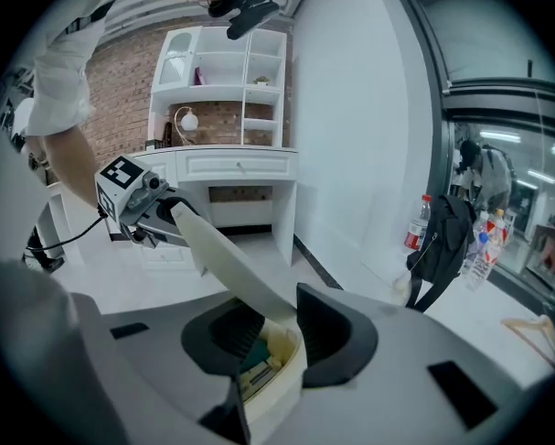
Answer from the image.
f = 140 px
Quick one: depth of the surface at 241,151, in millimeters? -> 606 mm
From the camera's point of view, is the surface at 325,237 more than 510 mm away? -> yes
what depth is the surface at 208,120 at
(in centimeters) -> 100.1 cm
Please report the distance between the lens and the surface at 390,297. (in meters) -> 0.366 m
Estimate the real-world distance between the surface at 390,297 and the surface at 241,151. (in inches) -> 34.0 in
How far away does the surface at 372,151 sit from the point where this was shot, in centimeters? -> 41.7 cm
